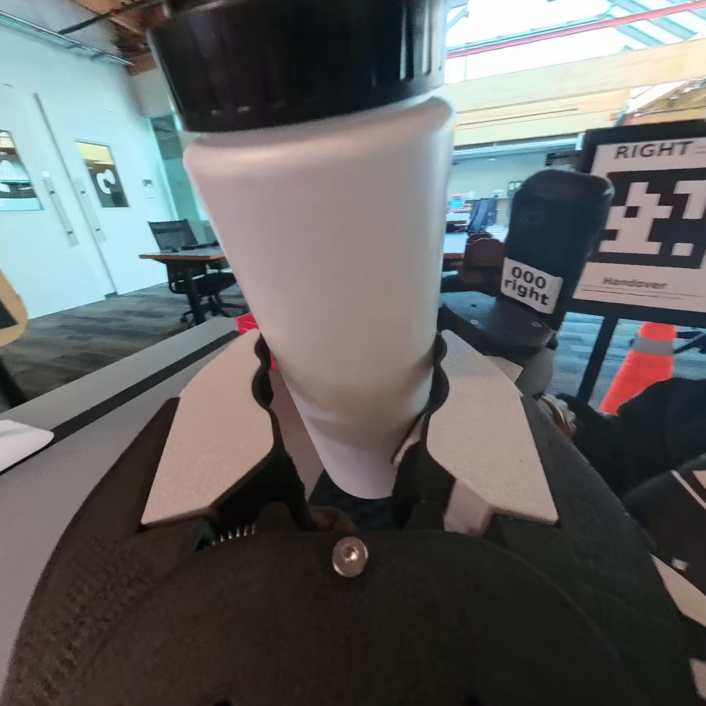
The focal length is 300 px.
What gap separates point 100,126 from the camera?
161.07 inches

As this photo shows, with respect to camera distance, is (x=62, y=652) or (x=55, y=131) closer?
(x=62, y=652)

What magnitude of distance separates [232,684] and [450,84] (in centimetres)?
654.5

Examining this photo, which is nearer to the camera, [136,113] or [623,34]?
[623,34]

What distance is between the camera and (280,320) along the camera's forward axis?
0.277ft

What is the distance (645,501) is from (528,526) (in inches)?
10.97

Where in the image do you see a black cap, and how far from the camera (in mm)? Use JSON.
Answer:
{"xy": [298, 57], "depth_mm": 47}

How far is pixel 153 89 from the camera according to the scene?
4.39 m

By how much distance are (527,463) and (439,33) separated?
0.291 feet

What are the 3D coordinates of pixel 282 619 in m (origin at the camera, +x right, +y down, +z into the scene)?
(-0.010, 0.038, 0.043)

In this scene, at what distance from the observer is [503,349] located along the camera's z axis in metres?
0.18

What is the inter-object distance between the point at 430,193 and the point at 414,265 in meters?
0.02

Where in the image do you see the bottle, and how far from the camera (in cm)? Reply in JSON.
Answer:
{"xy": [324, 267], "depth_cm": 6.9}

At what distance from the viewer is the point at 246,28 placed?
0.148 ft

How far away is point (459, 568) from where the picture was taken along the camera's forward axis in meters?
0.05

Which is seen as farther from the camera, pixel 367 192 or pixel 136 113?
pixel 136 113

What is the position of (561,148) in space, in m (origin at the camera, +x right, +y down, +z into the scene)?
(3.290, -3.238, 4.678)

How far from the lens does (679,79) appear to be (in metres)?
3.83

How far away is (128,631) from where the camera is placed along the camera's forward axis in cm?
4.2
